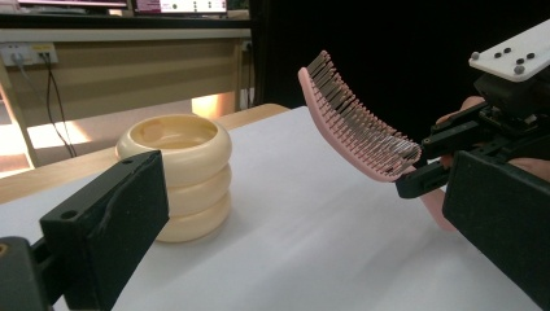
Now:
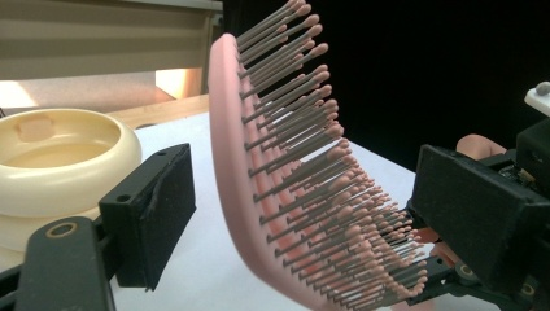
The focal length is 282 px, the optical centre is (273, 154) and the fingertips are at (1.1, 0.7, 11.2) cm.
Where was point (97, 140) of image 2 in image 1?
[195, 138]
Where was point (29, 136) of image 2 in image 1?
[148, 137]
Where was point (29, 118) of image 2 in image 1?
[149, 124]
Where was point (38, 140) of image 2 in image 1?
[154, 140]
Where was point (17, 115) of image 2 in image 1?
[141, 122]
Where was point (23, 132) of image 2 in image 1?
[145, 134]
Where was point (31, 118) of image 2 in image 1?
[150, 124]
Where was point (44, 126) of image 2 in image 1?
[158, 129]
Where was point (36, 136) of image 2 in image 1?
[153, 137]
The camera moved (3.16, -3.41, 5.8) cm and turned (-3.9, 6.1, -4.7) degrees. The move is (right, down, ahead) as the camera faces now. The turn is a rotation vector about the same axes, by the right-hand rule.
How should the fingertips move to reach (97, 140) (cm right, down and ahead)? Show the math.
Same point in image 1: (195, 138)
Lens distortion: small
With the camera's turn undone = (195, 138) rotated by (3.9, -6.1, 4.7) degrees = (163, 110)
Disparity in x = 163 − 97 = 66 px
Pixels from centre = 163 − 273 = -110 px
Depth = (focal length × move right − pixels from centre × move ahead) ÷ disparity = (282 × 3.16 − (-110) × 5.8) ÷ 66 = (891.12 − (-638)) ÷ 66 = 1529.12 ÷ 66 = 23.2 cm
Right of the camera = (x − centre x) × depth ÷ focal length = (97 − 273) × 23.2 ÷ 282 = -14.5 cm
Down from the camera = (y − centre y) × depth ÷ focal length = (140 − 154) × 23.2 ÷ 282 = -1.2 cm
Offset = (right, down, depth) − fingertips = (-14.5, -1.2, 23.2) − (1.1, 0.7, 11.2) = (-15.6, -1.9, 12.0) cm
If I closed now, would that point be between the fingertips? no
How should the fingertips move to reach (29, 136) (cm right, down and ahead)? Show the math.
Same point in image 1: (148, 137)
Lens distortion: small
With the camera's turn undone = (148, 137) rotated by (3.9, -6.1, 4.7) degrees = (112, 104)
Disparity in x = 112 − 29 = 83 px
Pixels from centre = 112 − 273 = -161 px
Depth = (focal length × move right − pixels from centre × move ahead) ÷ disparity = (282 × 3.16 − (-161) × 5.8) ÷ 83 = (891.12 − (-933.8)) ÷ 83 = 1824.92 ÷ 83 = 22.0 cm
Right of the camera ≈ -19.3 cm
Down from the camera ≈ -1.4 cm
Offset = (right, down, depth) − fingertips = (-19.3, -1.4, 22.0) − (1.1, 0.7, 11.2) = (-20.4, -2.1, 10.8) cm
If I closed now, would that point be between the fingertips? no
